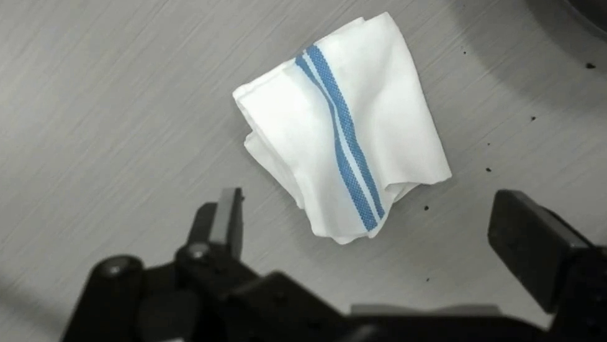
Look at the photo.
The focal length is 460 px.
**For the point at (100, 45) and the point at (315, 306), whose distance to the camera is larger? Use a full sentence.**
As for the point at (100, 45) and the point at (315, 306), the farther away is the point at (100, 45).

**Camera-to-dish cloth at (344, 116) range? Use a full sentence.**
The distance between the lens and the dish cloth at (344, 116) is 31.8 cm.

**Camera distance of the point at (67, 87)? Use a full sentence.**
The distance from the camera to the point at (67, 87) is 37.6 cm.

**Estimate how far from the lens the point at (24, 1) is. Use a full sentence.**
The point at (24, 1) has a depth from the camera of 34.3 cm.

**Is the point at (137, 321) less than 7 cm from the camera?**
Nope.

